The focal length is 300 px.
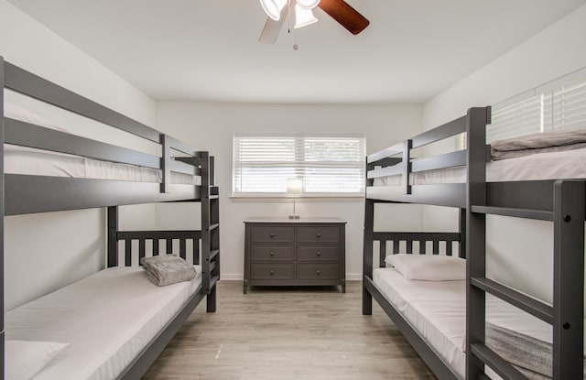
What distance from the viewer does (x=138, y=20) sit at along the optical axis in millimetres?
2096

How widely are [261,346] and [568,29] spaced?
10.2 feet

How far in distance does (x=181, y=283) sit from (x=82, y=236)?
1144 millimetres

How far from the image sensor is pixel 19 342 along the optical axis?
3.84 ft

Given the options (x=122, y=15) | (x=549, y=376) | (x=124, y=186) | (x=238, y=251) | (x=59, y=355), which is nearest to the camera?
(x=549, y=376)

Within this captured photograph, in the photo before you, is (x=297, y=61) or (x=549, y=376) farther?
(x=297, y=61)

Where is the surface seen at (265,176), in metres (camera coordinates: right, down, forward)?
(-0.37, -0.19, 4.11)

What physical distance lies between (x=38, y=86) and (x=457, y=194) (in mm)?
1673

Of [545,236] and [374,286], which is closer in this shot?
[545,236]

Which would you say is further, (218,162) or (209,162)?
(218,162)

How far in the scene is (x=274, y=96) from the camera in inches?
148

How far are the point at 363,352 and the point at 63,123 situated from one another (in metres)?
2.92

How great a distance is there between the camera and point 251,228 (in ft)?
11.8

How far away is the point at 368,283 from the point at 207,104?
9.90 ft

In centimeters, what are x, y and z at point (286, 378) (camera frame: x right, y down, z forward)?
(-4, 122, 193)

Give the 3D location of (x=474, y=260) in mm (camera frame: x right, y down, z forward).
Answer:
(742, 288, 1224)

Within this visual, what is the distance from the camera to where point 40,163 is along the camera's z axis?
39.4 inches

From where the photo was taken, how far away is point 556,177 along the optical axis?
0.93m

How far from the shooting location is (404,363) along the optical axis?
6.90 ft

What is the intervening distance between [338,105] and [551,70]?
233 centimetres

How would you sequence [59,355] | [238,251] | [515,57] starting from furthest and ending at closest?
[238,251], [515,57], [59,355]

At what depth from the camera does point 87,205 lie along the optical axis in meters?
1.20

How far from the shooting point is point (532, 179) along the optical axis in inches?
39.9
